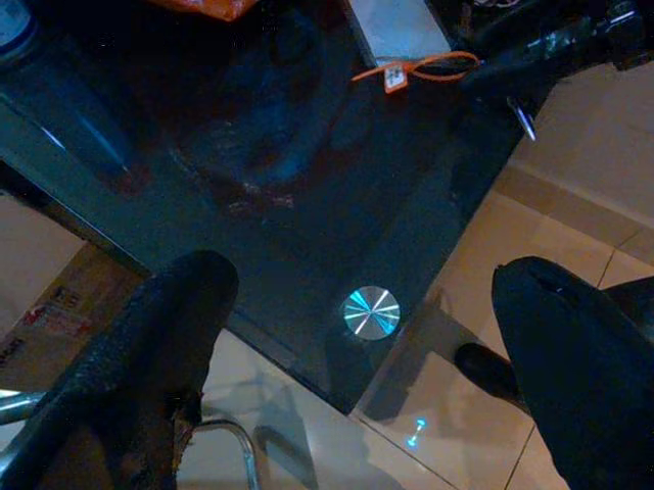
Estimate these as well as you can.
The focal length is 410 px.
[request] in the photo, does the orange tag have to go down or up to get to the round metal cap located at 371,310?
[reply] Down
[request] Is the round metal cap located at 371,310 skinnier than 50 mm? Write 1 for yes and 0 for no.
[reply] 1
